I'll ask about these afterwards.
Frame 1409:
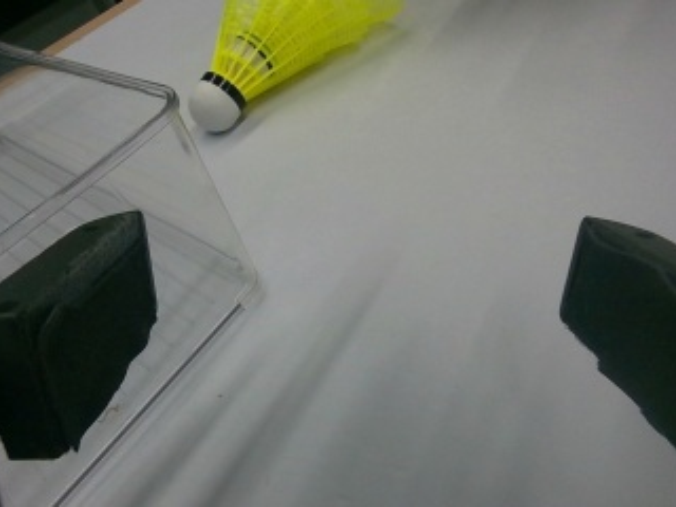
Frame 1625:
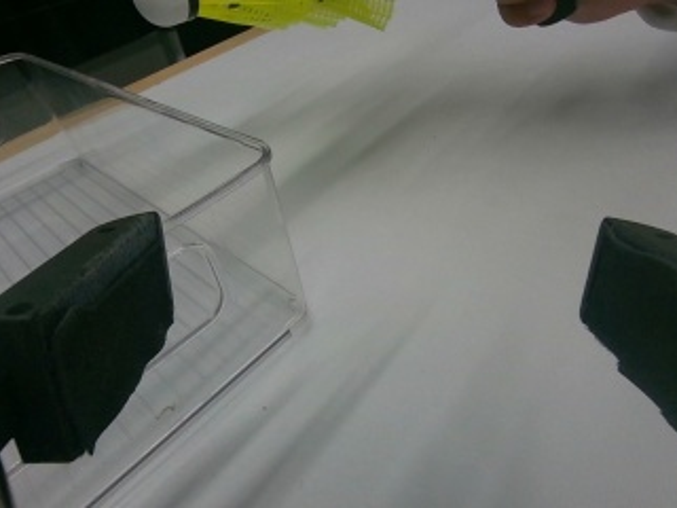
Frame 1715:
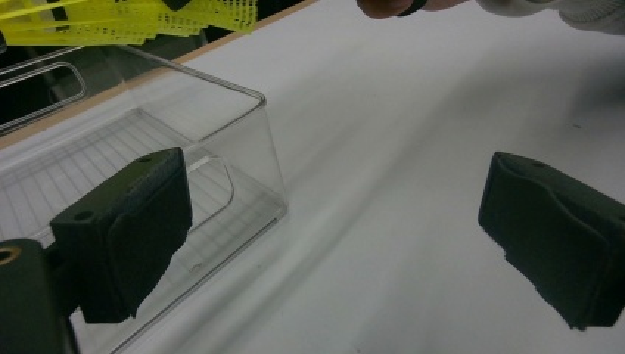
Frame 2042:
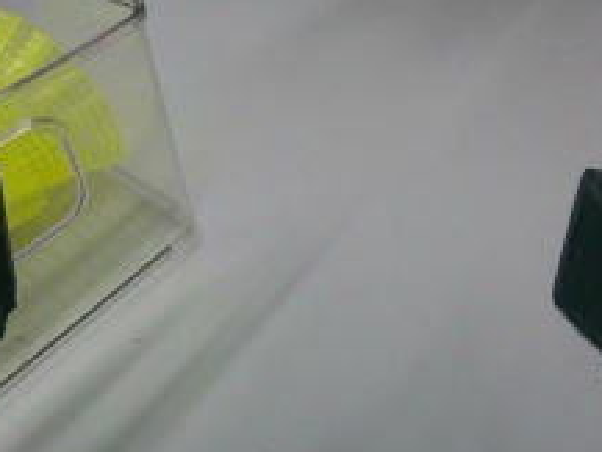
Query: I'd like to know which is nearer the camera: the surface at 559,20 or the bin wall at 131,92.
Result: the bin wall at 131,92
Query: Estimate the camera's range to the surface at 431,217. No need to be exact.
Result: about 20 cm
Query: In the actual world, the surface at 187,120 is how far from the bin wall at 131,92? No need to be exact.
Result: about 10 cm
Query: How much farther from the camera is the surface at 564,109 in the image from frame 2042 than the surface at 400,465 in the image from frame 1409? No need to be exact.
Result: 11 cm
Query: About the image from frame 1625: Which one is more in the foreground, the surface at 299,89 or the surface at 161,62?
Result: the surface at 299,89
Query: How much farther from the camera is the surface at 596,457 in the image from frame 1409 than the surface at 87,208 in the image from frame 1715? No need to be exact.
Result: 5 cm
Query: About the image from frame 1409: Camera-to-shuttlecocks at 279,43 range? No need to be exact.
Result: about 24 cm
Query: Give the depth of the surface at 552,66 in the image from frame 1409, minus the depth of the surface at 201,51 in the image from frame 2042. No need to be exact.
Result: -6 cm
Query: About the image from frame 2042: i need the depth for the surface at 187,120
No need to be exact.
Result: about 25 cm
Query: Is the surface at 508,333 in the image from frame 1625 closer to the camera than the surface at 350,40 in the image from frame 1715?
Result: yep
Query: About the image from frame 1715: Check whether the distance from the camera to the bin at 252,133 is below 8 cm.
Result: nope
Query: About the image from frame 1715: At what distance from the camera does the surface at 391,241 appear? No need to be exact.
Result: about 18 cm
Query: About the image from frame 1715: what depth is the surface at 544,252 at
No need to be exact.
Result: about 7 cm
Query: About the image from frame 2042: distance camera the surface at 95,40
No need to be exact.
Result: about 13 cm
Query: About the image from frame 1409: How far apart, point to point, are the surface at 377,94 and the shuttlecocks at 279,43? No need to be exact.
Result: about 6 cm
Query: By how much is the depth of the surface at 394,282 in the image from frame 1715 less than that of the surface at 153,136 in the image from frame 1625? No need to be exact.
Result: 4 cm
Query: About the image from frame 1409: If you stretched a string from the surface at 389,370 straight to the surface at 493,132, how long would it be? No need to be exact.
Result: about 12 cm
